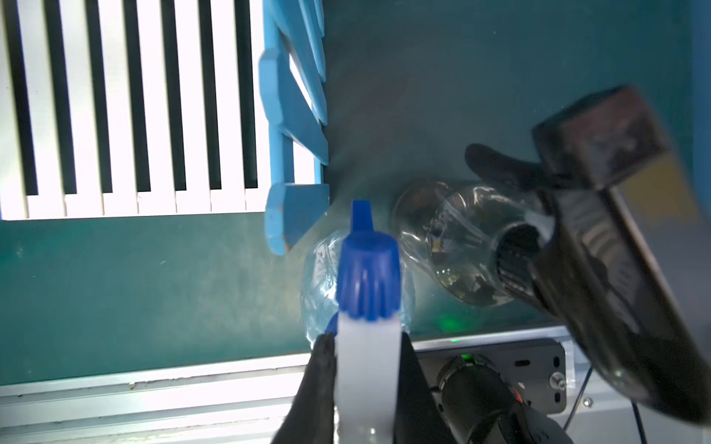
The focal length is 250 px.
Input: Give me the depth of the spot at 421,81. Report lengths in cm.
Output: About 23.9 cm.
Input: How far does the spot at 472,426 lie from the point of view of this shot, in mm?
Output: About 193 mm.
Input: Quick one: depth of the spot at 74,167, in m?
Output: About 0.223 m.
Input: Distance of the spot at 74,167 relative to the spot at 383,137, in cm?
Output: About 28.2 cm.
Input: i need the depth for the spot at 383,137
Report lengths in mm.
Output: About 240 mm.
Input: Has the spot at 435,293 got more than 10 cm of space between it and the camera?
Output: Yes.
